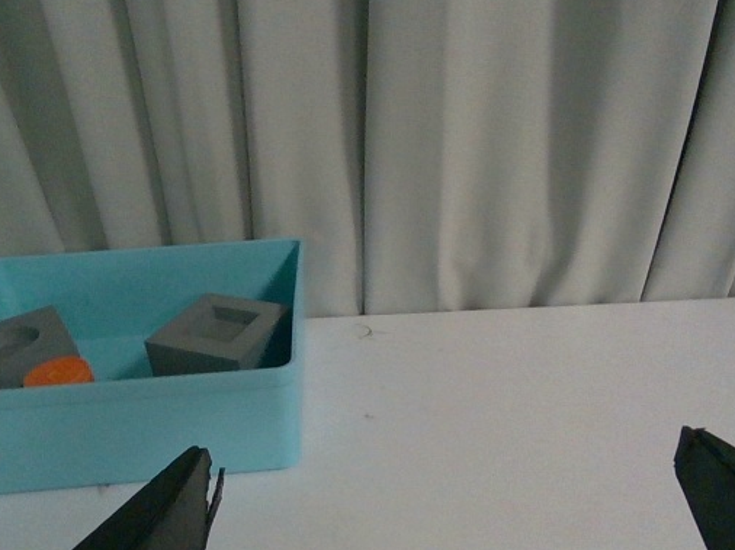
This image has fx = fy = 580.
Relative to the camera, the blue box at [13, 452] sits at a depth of 417 mm.
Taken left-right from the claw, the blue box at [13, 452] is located 271 mm left.
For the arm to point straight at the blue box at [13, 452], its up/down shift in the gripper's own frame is 221 mm down.
